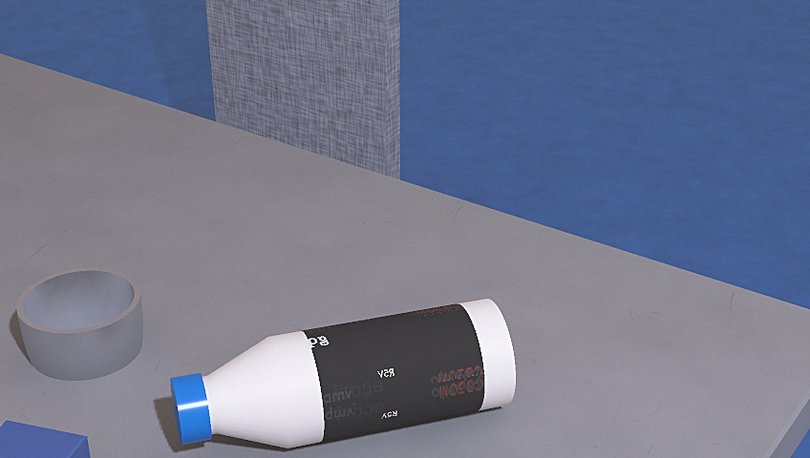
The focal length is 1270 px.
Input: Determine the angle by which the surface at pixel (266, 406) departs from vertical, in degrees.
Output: 21 deg
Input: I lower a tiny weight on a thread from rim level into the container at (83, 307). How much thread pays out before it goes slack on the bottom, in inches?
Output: 1 inch
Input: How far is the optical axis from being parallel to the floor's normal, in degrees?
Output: 60 deg
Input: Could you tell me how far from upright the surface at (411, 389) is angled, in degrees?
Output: 15 deg
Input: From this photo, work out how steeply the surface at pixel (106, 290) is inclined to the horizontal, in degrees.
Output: 88 deg
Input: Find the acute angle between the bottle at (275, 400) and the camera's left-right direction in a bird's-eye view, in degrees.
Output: 17 deg
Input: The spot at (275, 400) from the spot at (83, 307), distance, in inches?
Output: 7 inches
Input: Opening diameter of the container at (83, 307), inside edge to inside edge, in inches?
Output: 2 inches
